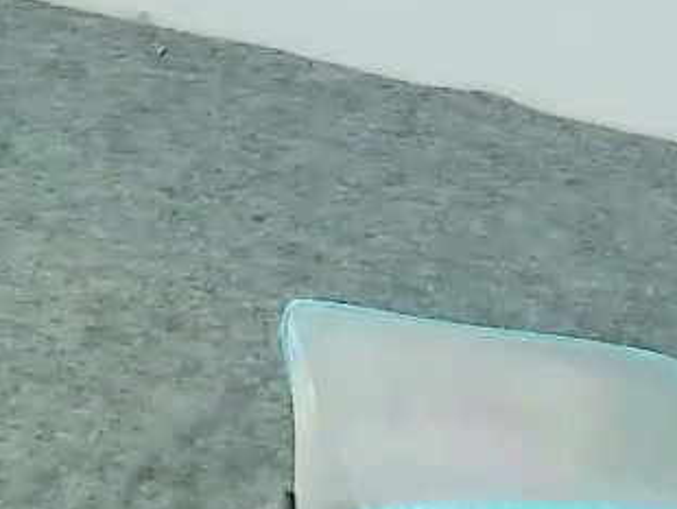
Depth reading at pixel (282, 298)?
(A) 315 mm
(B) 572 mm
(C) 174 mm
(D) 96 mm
A
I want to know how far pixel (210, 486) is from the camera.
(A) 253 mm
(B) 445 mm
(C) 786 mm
A
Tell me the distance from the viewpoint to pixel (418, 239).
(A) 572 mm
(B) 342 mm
B
